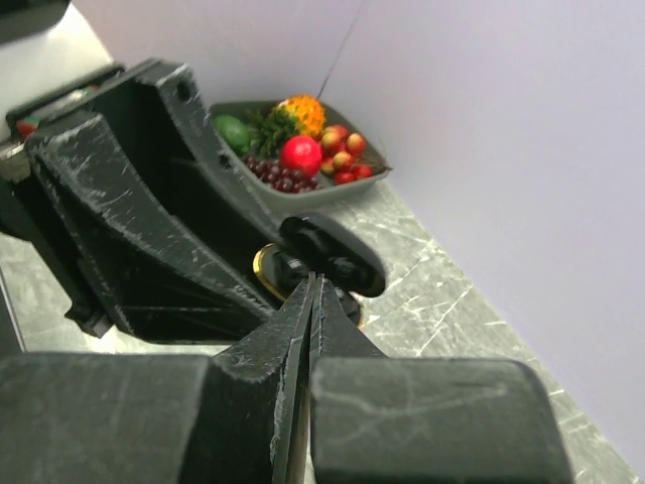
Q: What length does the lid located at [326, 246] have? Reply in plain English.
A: At full length, the lid located at [326, 246] measures close to 5.2cm.
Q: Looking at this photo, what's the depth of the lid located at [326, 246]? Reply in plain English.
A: The range from the camera to the lid located at [326, 246] is 16.9cm.
